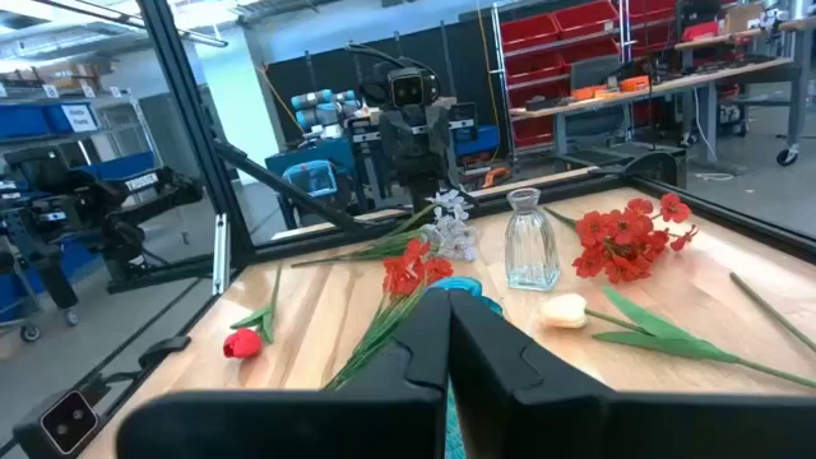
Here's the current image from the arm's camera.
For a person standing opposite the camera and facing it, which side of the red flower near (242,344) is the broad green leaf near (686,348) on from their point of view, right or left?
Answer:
left
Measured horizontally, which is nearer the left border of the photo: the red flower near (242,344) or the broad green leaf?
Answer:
the red flower
